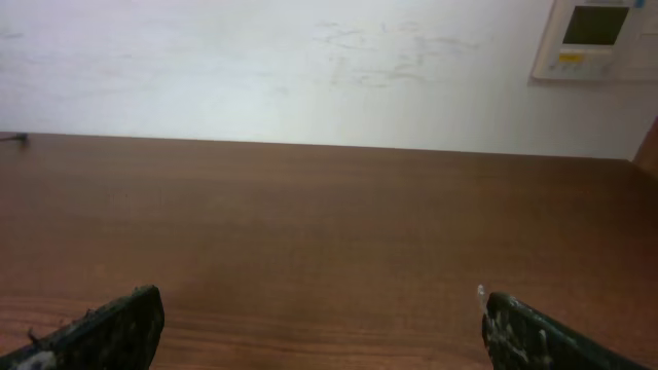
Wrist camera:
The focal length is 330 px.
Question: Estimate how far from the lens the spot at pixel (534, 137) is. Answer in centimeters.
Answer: It's roughly 61.4 cm from the lens.

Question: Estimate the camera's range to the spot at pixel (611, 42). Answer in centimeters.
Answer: Somewhere near 53.5 cm.

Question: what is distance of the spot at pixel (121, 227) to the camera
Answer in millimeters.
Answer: About 393 mm.

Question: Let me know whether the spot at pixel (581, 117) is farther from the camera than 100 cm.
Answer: No.

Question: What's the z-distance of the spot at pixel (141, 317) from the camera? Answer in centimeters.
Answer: That's 8.4 cm.

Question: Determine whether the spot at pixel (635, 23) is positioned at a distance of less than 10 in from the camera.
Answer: No.

